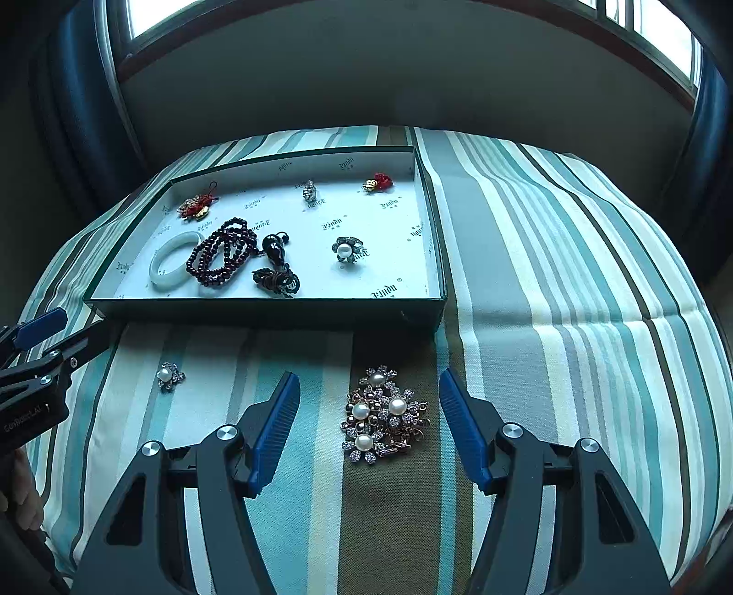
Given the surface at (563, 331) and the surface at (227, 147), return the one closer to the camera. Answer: the surface at (563, 331)
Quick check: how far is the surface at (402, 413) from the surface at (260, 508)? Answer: ~96 mm
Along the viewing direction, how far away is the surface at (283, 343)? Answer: Maybe 175 mm.
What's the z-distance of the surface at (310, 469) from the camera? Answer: It's 129 mm away.
